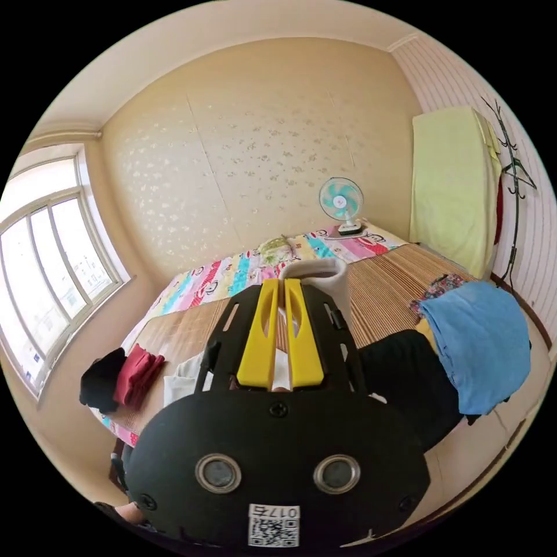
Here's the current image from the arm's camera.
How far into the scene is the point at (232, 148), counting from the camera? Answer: The point at (232, 148) sits 1.27m from the camera.
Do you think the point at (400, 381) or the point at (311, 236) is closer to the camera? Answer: Measured from the camera, the closer of the point at (400, 381) and the point at (311, 236) is the point at (400, 381).
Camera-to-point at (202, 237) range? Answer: The picture puts the point at (202, 237) at a depth of 1.70m.
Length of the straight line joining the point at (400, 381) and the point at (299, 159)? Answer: Between the point at (400, 381) and the point at (299, 159), the distance is 1.84m.
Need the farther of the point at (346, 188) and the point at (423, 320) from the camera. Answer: Between the point at (346, 188) and the point at (423, 320), the greater distance from the camera belongs to the point at (346, 188).
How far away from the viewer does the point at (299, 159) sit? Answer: The range from the camera to the point at (299, 159) is 1.35m.
